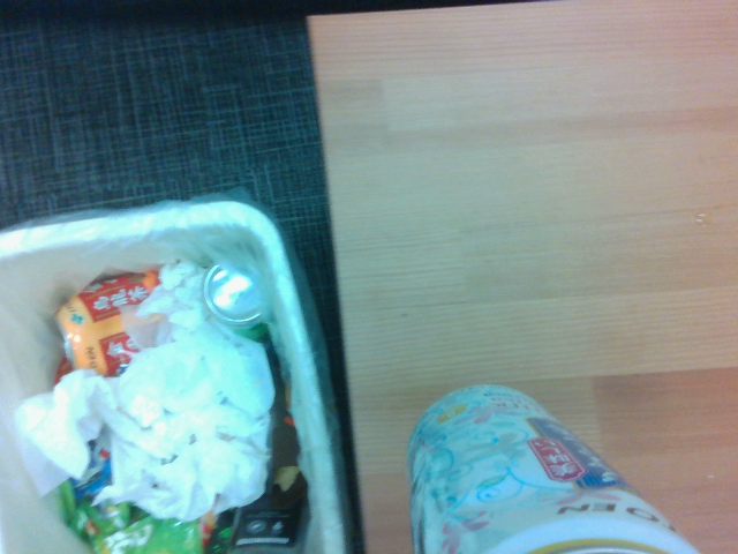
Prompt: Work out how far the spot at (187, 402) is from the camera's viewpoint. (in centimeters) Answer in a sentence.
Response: The camera is separated from the spot at (187, 402) by 55.7 cm.

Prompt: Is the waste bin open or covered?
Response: Open

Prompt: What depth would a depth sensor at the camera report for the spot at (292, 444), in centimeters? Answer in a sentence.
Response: Along the camera's viewing axis, the spot at (292, 444) is 53.5 cm out.

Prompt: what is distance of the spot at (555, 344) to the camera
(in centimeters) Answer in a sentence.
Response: In this image, the depth of the spot at (555, 344) is roughly 38.4 cm.

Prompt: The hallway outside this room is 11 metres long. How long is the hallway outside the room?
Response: The hallway outside the room is 11 metres long.

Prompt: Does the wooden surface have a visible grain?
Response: Yes, it does.

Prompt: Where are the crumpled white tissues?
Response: They are in the bin, on top of the other rubbish.

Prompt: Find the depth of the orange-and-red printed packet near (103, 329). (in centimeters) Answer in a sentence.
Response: From the look of it, the orange-and-red printed packet near (103, 329) is 56.5 cm from the camera.

